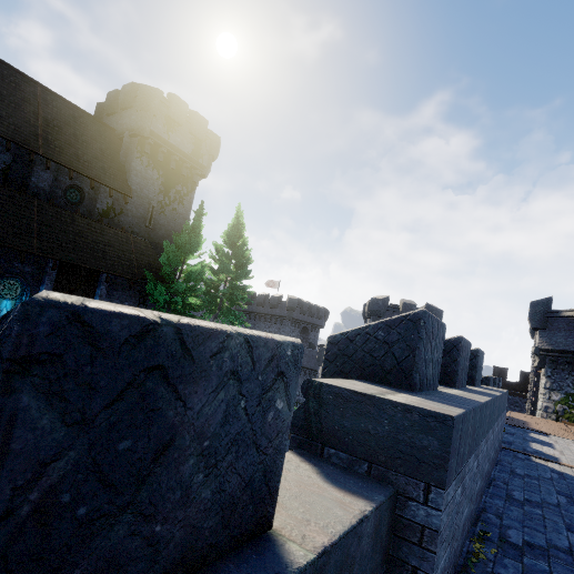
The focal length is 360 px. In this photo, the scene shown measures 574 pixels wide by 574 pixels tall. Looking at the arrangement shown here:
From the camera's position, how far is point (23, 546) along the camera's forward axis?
87 cm

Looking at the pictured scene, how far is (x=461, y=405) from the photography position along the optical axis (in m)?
3.47

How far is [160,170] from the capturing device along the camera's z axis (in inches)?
1118

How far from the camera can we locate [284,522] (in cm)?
188

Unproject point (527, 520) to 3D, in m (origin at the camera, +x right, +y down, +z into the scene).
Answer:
(3.64, 3.54, 5.26)

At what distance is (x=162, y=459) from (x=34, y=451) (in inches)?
16.7

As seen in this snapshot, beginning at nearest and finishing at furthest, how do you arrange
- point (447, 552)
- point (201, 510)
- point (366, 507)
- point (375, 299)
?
point (201, 510) < point (366, 507) < point (447, 552) < point (375, 299)

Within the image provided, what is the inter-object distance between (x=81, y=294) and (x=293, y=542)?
2297 cm

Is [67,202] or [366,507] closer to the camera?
[366,507]

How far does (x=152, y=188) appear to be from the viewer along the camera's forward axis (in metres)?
27.9

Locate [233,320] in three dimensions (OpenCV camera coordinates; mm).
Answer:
(-3943, 2536, 26216)

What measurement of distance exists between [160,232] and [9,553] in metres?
29.9

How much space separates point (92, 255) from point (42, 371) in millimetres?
23501

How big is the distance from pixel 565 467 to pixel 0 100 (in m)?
30.7

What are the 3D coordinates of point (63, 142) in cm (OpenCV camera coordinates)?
(-1436, -923, 2317)

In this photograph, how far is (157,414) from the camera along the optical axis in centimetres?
118

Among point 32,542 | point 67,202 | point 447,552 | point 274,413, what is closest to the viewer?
point 32,542

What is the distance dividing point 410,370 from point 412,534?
6.07 feet

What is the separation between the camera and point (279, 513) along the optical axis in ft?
6.46

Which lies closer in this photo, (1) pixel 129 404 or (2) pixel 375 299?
(1) pixel 129 404

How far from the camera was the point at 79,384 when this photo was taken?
965 millimetres

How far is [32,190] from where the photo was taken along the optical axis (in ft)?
69.6

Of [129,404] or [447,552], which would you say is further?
[447,552]
